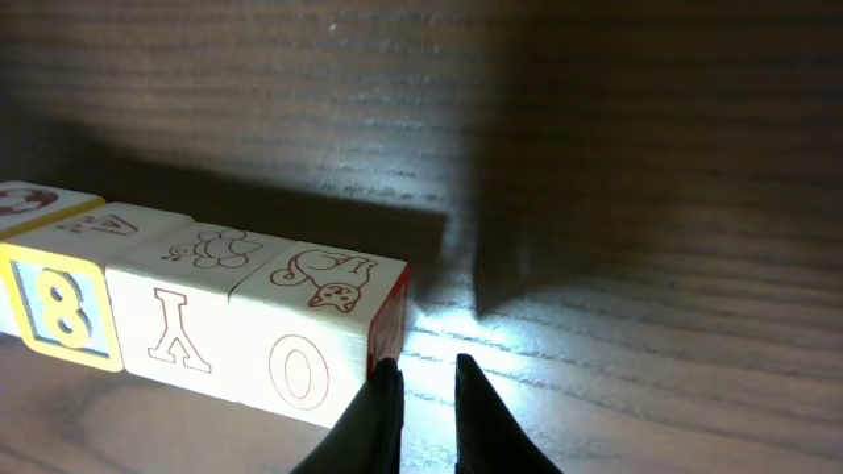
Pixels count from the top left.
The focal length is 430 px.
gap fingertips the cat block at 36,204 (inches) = 4.3
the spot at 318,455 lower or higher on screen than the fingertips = lower
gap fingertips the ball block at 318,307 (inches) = 1.2
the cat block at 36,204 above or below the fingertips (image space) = above
